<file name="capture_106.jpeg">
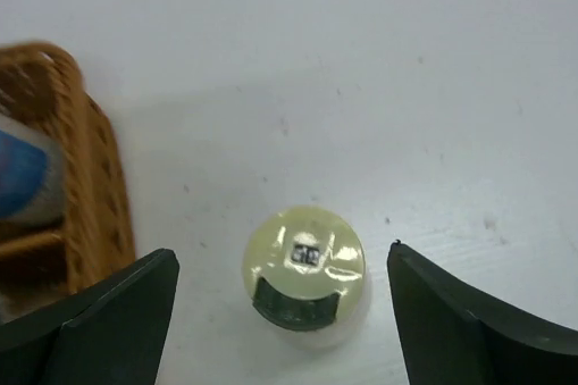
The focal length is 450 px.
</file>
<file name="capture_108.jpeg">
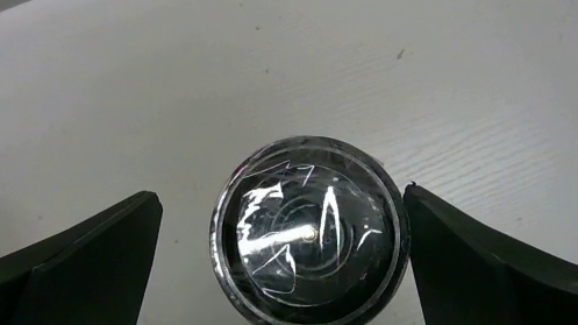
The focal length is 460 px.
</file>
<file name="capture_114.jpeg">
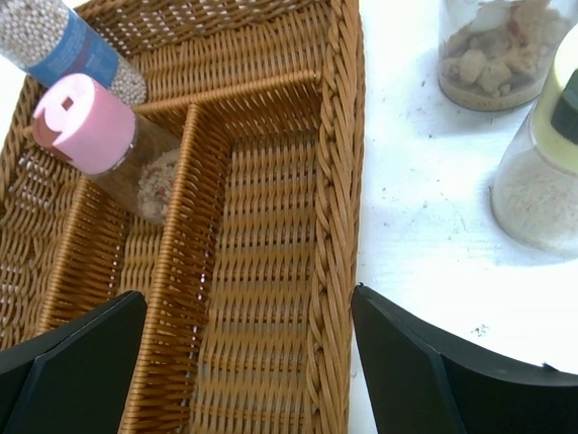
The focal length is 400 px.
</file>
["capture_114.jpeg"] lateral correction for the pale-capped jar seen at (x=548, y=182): Right.
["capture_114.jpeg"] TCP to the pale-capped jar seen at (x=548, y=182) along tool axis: 39 millimetres.
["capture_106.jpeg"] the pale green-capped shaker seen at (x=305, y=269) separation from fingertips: 22 millimetres.
